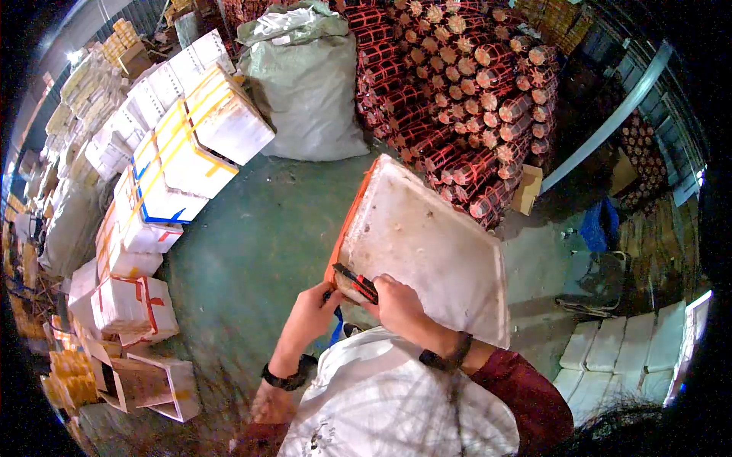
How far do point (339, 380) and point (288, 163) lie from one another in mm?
1763

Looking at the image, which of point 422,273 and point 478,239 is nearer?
point 422,273

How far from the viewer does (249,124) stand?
1.144 metres

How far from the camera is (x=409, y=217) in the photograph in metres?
0.647

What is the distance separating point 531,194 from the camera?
1.639m

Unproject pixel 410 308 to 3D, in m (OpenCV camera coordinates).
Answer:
(0.089, 0.146, 0.381)

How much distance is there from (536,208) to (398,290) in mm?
2044

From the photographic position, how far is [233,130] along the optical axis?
108.6cm

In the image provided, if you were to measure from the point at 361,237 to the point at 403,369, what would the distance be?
30.3 centimetres

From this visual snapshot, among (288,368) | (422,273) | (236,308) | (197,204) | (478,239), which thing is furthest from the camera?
(236,308)

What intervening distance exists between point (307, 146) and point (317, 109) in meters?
0.356

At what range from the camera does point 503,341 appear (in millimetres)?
539

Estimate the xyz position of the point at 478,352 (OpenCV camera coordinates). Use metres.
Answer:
(0.211, 0.227, 0.331)

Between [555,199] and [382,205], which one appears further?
[555,199]

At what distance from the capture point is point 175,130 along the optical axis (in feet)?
3.278

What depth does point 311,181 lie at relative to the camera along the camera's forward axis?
5.977 feet

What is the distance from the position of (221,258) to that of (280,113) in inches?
47.73

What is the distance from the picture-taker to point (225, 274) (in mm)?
1563

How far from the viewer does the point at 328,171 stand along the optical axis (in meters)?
1.864

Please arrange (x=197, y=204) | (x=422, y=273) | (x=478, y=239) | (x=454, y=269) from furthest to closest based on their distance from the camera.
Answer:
1. (x=197, y=204)
2. (x=478, y=239)
3. (x=454, y=269)
4. (x=422, y=273)

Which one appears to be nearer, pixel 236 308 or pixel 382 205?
pixel 382 205

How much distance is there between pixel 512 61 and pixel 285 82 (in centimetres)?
153.1

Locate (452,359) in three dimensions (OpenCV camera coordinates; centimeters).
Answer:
(16.4, 23.8, 34.0)
